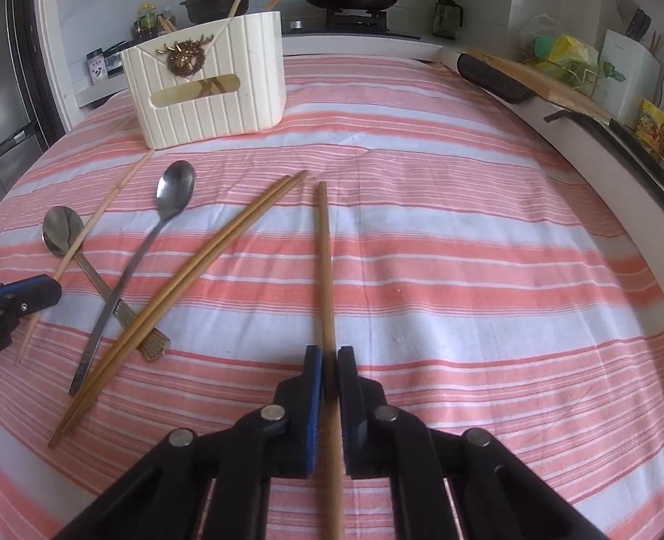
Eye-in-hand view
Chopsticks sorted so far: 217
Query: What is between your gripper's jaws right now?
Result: A thin wooden stick that looks like a chopstick is between my jaws.
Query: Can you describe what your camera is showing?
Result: I see a table covered with a pink and white striped cloth, with wooden chopsticks, two metal spoons and a cream holder on it, and a kitchen counter behind.
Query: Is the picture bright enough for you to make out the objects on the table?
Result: Yes, the scene is lit well enough to make out the objects clearly.
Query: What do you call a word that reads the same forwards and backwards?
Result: A palindrome
Query: So how far away from us is the darker chopstick located at (x=325, y=260) in this picture in millimeters? Reply in plain English.
Result: The distance from the camera to the darker chopstick located at (x=325, y=260) comes out to 164 millimetres.
Query: Compare the depth of point (x=310, y=208) and point (x=125, y=333); which is closer to the camera? Reply in plain English.
Result: Of the two, point (x=310, y=208) and point (x=125, y=333), the one nearest the camera is point (x=125, y=333).
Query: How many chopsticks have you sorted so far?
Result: I have sorted 217 chopsticks so far.
